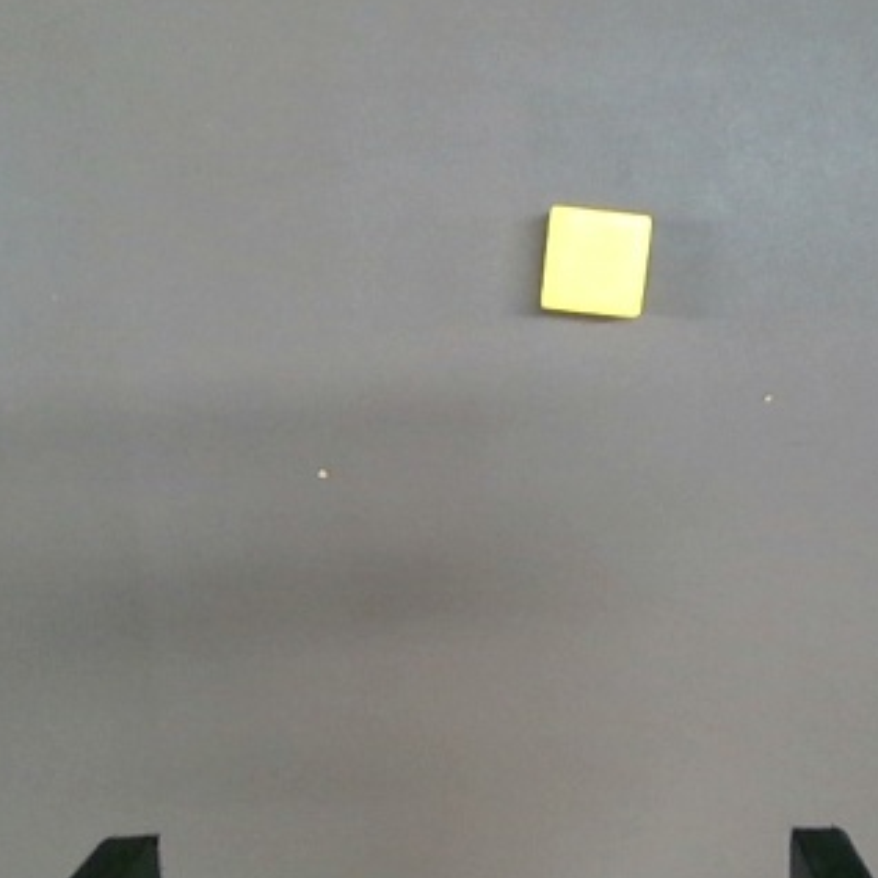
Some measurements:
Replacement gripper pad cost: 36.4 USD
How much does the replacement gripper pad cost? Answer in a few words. 36.4 USD
Does the width of the block at x=597, y=260 exceed 80 millimetres? no
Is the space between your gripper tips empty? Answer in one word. Yes
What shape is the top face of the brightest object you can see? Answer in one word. Square
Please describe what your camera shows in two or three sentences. A yellow block with a square face sits on a plain grey surface, right of centre in the upper half of the view. A couple of tiny pale specks are scattered on the surface. Two dark gripper tips show at the bottom left and bottom right corners.
